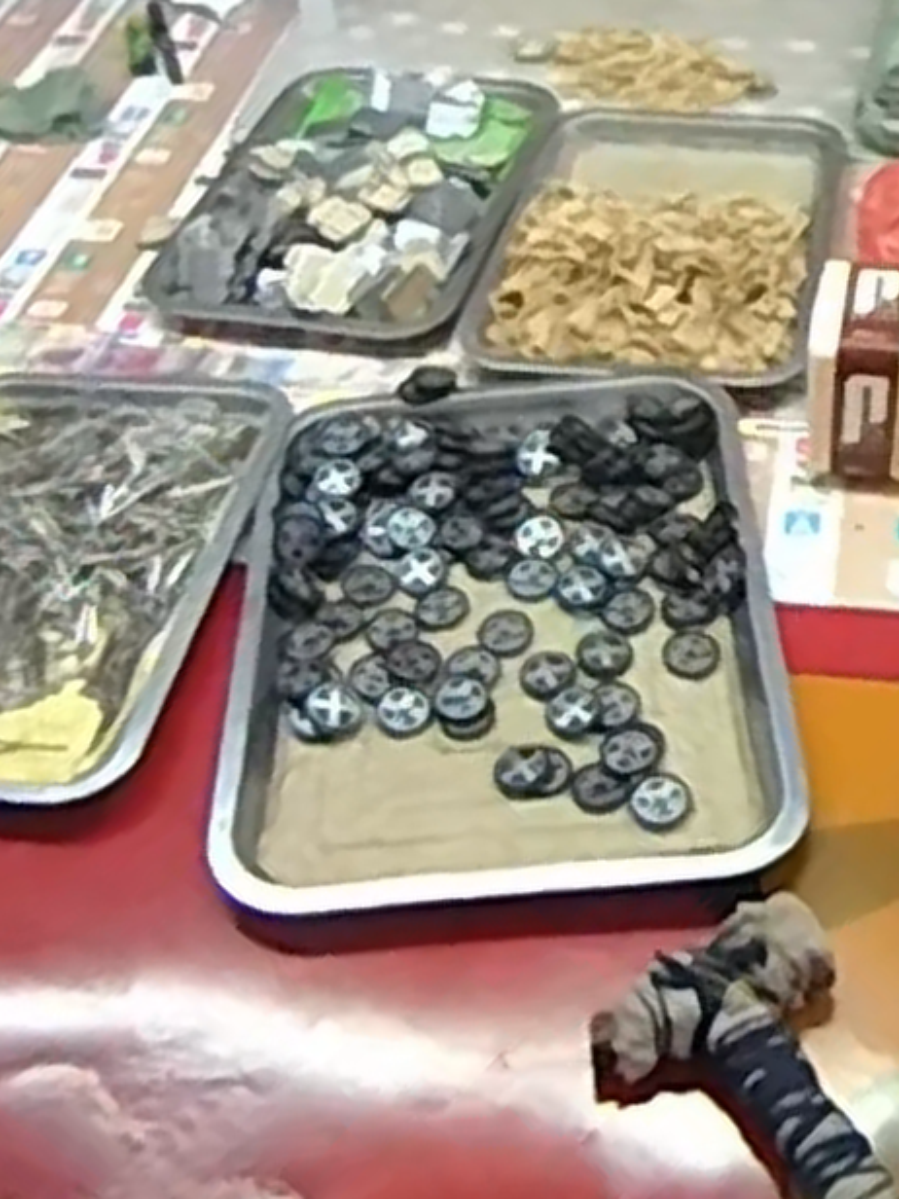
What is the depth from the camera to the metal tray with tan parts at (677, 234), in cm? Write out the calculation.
Edge pixels: (491, 255), (828, 255)
Physical size across the view ≈ 21.3 cm
Size in the image = 828 − 491 = 337 px
Focal length ≈ 1560 px
Distance = focal length × physical size / size in the image = 1560 × 21.3 / 337 = 98.6 cm
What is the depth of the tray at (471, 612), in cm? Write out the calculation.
Edge pixels: (212, 787), (808, 783)
Physical size across the view ≈ 29.4 cm
Size in the image = √((808 − 212)² + (787 − 783)²) = 596 px
Distance = focal length × physical size / size in the image = 1560 × 29.4 / 596 = 77.0 cm
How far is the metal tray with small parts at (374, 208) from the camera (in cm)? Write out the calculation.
Edge pixels: (143, 295), (557, 101)
Physical size across the view ≈ 30.4 cm
Size in the image = √((557 − 143)² + (295 − 101)²) = 457 px
Distance = focal length × physical size / size in the image = 1560 × 30.4 / 457 = 103.8 cm
